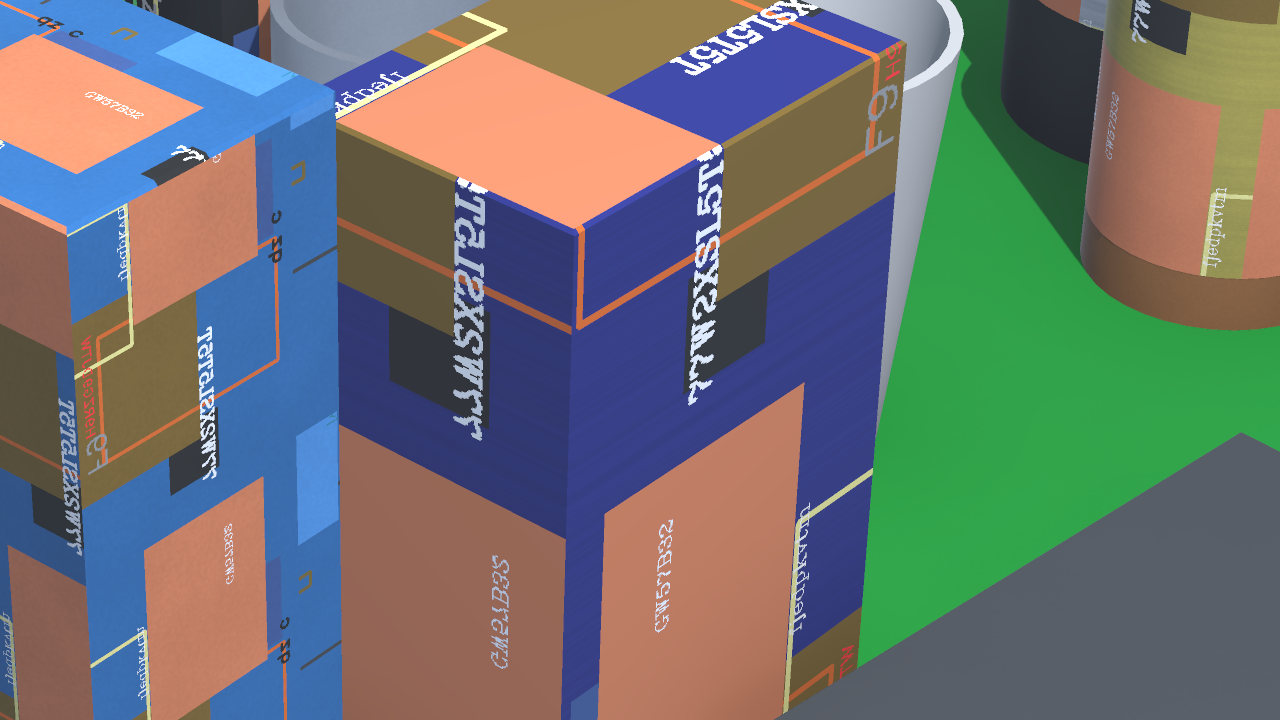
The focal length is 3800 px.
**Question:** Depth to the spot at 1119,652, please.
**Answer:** approximately 78.9 centimetres

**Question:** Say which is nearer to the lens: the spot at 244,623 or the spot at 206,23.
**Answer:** the spot at 244,623

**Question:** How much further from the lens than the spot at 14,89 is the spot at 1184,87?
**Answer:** approximately 32.4 centimetres

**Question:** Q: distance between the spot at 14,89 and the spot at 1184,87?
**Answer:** approximately 39.7 centimetres

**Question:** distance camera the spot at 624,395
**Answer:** approximately 70.0 centimetres

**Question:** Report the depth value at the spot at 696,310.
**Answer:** approximately 70.8 centimetres

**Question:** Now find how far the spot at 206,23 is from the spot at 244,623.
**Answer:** approximately 28.1 centimetres

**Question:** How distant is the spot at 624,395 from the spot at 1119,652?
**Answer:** approximately 14.7 centimetres

